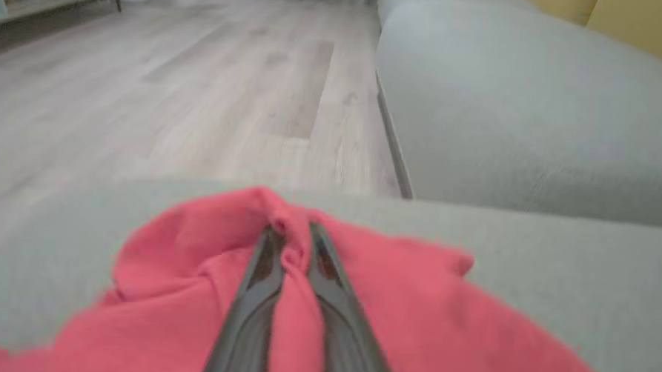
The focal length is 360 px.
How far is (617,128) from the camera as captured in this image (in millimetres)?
478

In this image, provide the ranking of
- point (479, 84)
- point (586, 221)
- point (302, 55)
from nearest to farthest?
point (586, 221)
point (479, 84)
point (302, 55)

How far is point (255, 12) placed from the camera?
2.618 metres

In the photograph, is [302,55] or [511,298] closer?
[511,298]

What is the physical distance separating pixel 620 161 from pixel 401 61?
63.3cm

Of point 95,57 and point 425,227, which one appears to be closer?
point 425,227

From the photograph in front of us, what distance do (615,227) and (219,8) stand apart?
291.5 centimetres

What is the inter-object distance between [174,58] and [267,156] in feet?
3.206

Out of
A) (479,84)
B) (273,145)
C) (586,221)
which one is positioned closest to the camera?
(586,221)

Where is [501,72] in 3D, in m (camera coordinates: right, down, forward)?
(0.280, -0.188, 0.637)

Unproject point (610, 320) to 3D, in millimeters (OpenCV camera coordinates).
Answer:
(143, 69, 192)

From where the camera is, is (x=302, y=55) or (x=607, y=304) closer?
(x=607, y=304)

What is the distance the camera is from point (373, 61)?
1.869 m

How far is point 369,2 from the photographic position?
10.580 ft

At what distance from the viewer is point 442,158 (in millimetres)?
599

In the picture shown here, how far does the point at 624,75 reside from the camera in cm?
64.4

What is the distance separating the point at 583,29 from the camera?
3.349ft

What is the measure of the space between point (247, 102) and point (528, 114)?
3.302 ft

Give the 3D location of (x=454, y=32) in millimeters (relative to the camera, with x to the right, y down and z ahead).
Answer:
(275, -345, 862)

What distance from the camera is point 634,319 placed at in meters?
0.195

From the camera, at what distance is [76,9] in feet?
7.584

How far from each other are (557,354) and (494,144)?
0.400 metres

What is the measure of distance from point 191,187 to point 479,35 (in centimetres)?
76.3
